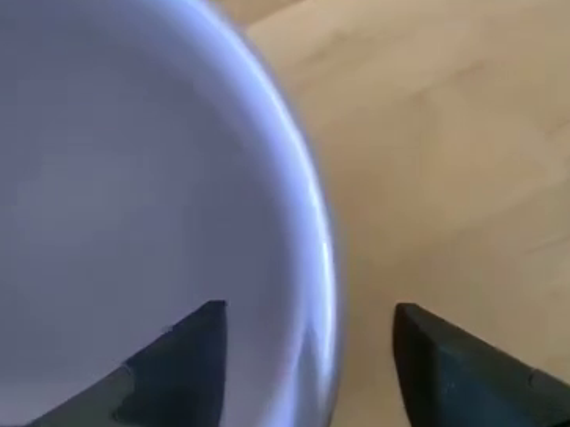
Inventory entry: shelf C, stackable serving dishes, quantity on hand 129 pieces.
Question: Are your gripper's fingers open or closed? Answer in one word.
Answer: Open

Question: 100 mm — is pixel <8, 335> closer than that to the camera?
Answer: No

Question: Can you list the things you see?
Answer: I see part of a pale, round-rimmed dish, a light brown surface and two dark gripper fingers.

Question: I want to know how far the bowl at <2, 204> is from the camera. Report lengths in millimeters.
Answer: 139

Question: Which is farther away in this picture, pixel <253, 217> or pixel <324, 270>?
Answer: pixel <253, 217>

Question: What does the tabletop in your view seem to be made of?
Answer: It seems to be made of light-coloured wood.

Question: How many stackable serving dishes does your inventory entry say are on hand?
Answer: The entry says 129 pieces are on hand.

